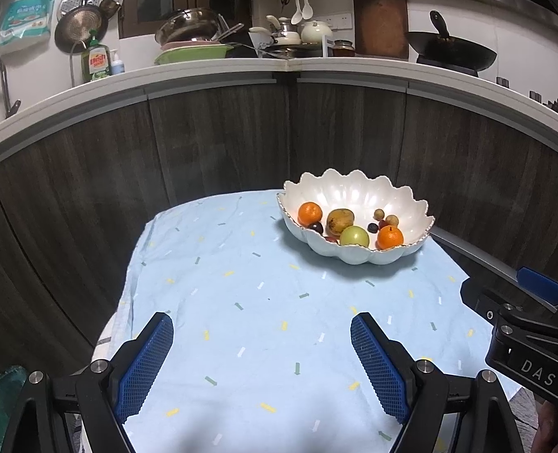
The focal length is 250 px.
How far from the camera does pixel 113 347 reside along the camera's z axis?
9.53 inches

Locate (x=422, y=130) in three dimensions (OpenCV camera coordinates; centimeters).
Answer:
(33.8, -23.1, 49.1)

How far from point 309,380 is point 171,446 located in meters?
0.161

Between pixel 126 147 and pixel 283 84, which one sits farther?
pixel 283 84

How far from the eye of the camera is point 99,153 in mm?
421

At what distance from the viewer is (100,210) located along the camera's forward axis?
46.6cm

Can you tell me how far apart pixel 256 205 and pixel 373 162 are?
341 millimetres

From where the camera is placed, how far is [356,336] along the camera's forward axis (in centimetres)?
10.6

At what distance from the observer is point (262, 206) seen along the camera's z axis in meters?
0.547

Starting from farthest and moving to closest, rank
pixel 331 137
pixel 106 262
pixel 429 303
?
pixel 331 137, pixel 106 262, pixel 429 303

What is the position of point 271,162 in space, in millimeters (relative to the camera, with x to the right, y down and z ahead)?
(-22, -211, 806)

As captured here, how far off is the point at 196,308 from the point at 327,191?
1.187ft

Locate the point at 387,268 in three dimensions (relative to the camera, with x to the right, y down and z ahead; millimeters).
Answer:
(176, 64, 374)

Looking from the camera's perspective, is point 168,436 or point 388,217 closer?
point 168,436

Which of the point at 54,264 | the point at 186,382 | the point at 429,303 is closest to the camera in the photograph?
the point at 186,382

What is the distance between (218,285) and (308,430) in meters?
0.233

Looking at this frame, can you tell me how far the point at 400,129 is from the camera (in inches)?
21.02

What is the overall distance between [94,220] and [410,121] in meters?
0.770

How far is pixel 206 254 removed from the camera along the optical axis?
1.342 feet

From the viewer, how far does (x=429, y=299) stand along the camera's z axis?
31.3 centimetres

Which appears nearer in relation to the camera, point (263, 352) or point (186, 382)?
point (186, 382)

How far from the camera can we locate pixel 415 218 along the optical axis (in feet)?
1.408

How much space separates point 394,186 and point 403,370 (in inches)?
24.63
